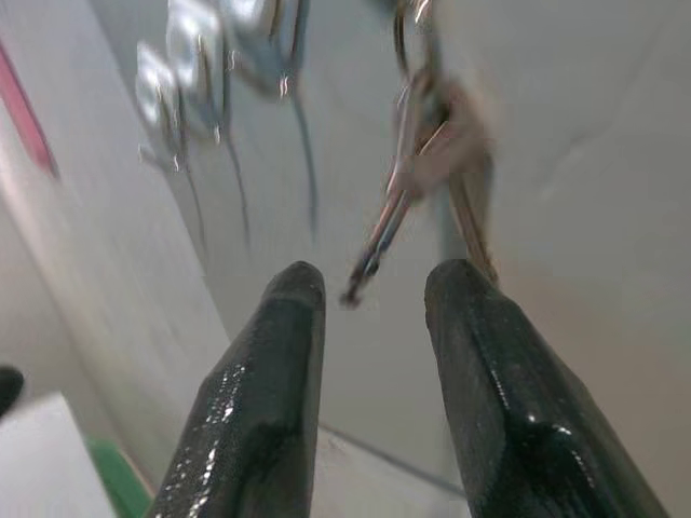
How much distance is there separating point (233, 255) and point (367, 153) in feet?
0.466

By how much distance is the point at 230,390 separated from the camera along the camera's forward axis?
0.060m

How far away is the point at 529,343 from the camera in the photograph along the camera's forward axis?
69 millimetres

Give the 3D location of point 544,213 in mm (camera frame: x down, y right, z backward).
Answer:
(-8, 46, -101)

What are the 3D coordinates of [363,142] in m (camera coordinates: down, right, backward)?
(-0.033, 0.006, -0.138)

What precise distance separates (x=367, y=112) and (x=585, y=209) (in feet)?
0.219

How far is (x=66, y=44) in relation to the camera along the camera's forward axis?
1.203ft

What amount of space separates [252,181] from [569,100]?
0.147 m

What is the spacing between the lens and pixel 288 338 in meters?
0.068

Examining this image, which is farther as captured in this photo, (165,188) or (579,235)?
(165,188)

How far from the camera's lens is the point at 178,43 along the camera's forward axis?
198 millimetres

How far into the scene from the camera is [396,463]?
198 mm

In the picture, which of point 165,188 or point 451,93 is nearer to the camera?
point 451,93

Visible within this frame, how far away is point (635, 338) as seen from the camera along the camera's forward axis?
0.310 ft

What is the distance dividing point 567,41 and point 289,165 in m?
0.113

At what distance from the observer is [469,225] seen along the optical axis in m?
0.117

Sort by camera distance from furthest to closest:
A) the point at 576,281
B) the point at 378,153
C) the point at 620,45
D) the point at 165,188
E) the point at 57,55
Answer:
the point at 57,55, the point at 165,188, the point at 378,153, the point at 576,281, the point at 620,45

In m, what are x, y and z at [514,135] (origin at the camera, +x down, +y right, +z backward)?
(-0.026, 0.038, -0.099)

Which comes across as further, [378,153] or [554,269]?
[378,153]

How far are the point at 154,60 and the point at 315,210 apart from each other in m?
0.134

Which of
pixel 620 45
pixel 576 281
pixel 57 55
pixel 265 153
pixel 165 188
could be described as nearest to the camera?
pixel 620 45

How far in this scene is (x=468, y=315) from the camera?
3.06 inches

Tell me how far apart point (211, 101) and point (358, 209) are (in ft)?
0.344
